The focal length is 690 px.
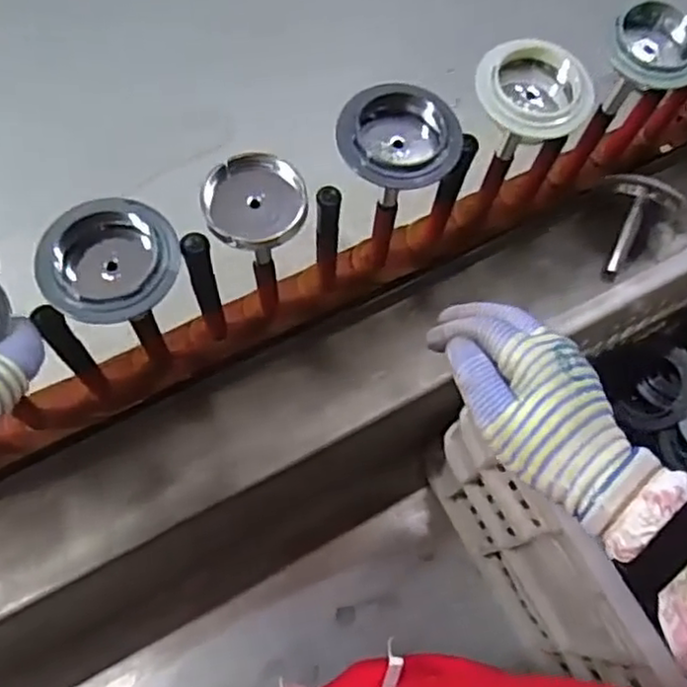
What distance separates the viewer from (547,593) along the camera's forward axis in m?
0.578

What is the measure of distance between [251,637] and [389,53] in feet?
2.375

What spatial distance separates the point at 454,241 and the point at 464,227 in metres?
0.015

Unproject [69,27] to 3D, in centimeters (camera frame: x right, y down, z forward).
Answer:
(-32.6, -37.7, 83.2)

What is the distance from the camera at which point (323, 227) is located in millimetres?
498

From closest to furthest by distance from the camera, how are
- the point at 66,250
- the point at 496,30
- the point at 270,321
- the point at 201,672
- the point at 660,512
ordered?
the point at 660,512 < the point at 66,250 < the point at 270,321 < the point at 201,672 < the point at 496,30

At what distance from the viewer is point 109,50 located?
86.0cm

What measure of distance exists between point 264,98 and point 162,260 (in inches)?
23.54

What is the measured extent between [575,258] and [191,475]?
38.6cm

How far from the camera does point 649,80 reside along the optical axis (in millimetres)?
491

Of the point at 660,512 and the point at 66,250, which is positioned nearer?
the point at 660,512

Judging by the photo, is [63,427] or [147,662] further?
[147,662]

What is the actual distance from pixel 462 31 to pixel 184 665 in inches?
31.12

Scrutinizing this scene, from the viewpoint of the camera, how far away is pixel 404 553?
0.720 meters

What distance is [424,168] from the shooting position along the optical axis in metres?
0.443

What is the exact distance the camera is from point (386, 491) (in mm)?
710

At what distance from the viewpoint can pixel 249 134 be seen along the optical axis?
945 mm

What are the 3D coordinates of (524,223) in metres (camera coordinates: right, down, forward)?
(0.167, -0.110, 0.630)

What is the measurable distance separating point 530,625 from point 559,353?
344 mm

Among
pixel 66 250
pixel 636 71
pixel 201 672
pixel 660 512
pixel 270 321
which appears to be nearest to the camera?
pixel 660 512

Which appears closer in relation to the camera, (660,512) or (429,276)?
(660,512)

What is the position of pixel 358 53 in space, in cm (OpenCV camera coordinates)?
(2.1, -38.3, 91.4)

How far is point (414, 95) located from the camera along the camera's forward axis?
1.467ft
